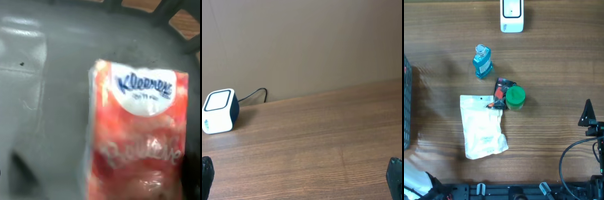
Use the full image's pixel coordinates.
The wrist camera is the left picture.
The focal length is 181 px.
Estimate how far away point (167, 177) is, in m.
0.086
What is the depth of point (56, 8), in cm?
10.9
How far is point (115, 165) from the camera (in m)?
0.083
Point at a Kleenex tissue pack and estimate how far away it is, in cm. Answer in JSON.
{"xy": [140, 138], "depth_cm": 8.4}
